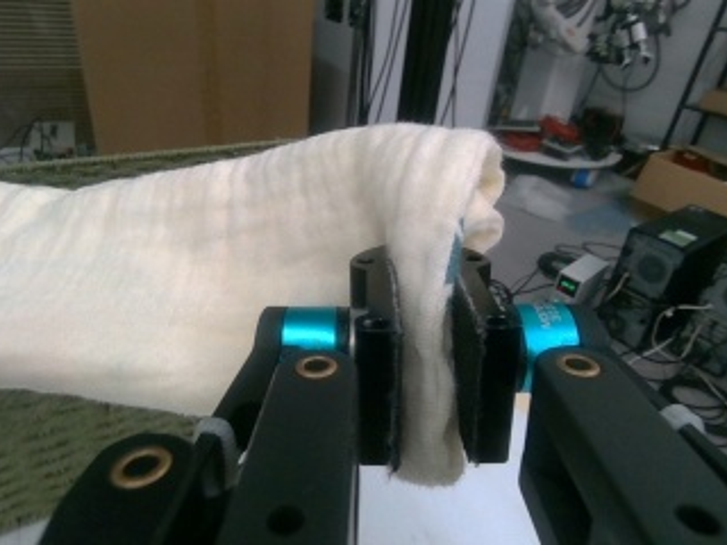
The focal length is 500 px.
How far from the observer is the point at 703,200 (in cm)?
211.3

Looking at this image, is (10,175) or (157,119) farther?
(157,119)

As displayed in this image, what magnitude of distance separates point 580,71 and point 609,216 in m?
0.914

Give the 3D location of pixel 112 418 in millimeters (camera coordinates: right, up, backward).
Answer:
(-140, -82, -274)

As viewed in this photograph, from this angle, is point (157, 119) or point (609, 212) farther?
point (609, 212)

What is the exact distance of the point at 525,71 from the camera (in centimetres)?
278.1

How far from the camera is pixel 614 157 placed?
2.742 m

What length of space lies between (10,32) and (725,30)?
10.237ft

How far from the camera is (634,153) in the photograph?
2.812 metres

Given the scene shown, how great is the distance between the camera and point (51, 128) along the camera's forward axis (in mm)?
1952

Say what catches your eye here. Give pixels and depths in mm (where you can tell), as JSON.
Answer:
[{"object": "towel", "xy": [146, 307]}, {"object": "basket", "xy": [10, 466], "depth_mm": 258}]

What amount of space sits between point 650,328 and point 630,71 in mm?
2169

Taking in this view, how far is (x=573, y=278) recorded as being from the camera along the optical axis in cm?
154.7

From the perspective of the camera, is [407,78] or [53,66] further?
[53,66]

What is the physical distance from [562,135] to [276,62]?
1.636 m

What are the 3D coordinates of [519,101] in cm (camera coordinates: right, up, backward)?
(91.0, 100.3, -287.3)

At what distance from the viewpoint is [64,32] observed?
1947 mm

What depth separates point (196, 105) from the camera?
1.714 meters
